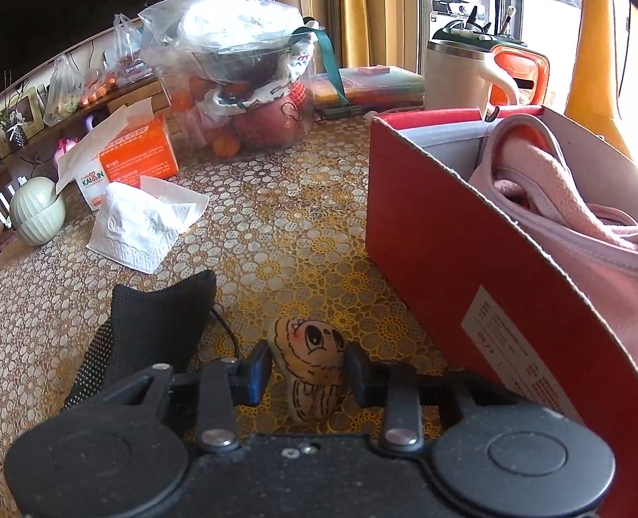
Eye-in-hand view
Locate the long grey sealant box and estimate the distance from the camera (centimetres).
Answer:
Not in view
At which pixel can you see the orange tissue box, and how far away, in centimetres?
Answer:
<133, 157>, 29.6 centimeters
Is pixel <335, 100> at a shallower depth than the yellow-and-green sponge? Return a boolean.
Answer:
No yellow-and-green sponge visible
